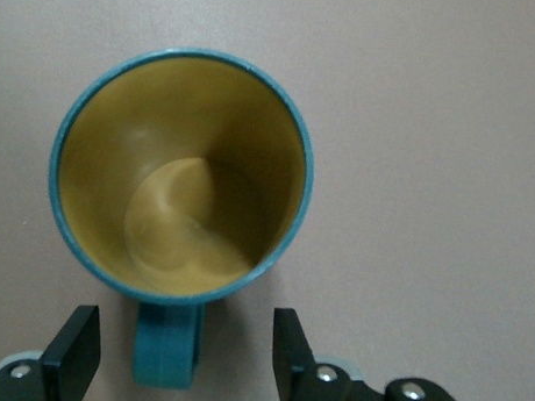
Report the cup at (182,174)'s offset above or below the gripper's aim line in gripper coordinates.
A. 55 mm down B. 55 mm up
B. 55 mm up

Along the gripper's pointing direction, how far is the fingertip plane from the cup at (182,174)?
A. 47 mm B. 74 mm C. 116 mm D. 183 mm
B. 74 mm

